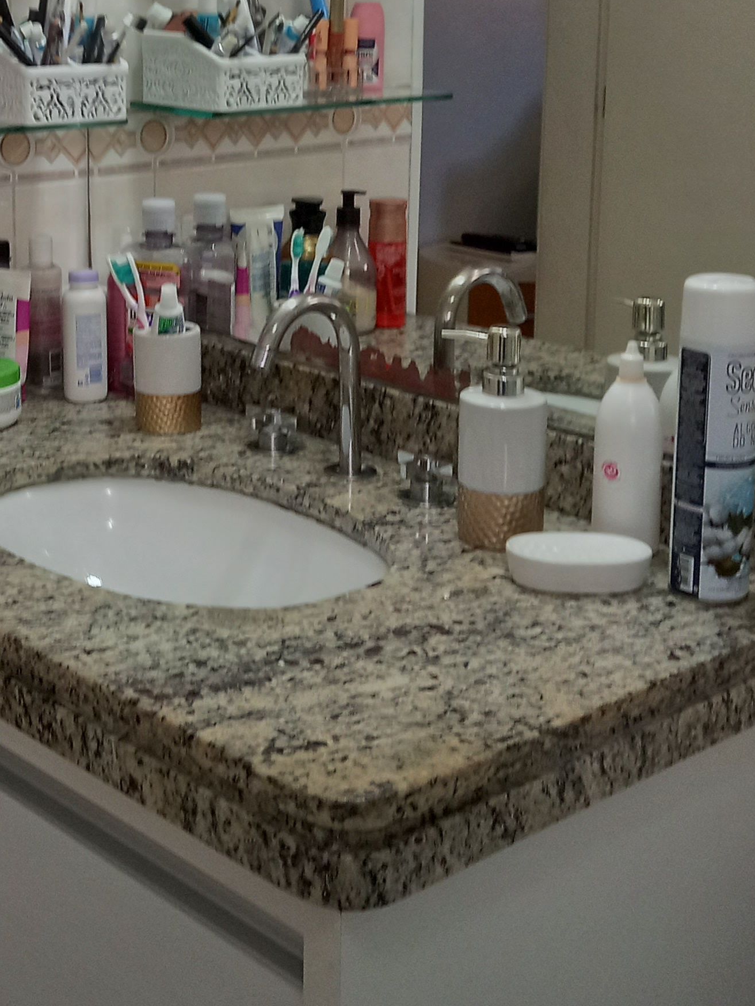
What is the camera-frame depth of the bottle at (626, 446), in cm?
124.9
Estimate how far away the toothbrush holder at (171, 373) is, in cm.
161.5
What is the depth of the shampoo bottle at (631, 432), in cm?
124.9
